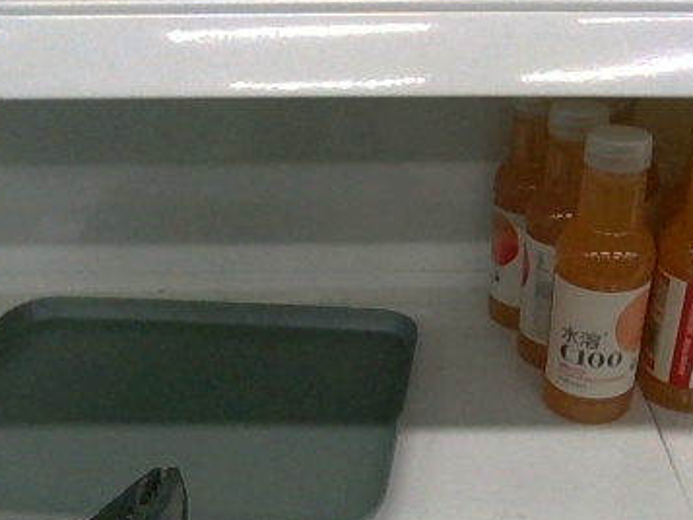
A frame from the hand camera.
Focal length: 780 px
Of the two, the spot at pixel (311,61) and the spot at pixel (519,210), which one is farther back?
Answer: spot at pixel (519,210)
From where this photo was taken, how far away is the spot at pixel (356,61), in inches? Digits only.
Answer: 11.4
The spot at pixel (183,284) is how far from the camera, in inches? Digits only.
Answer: 28.5
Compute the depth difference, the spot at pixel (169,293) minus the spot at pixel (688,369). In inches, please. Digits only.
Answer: 8.4
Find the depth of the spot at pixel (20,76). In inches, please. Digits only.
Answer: 11.4
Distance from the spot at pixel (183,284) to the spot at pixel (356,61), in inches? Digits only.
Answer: 18.5
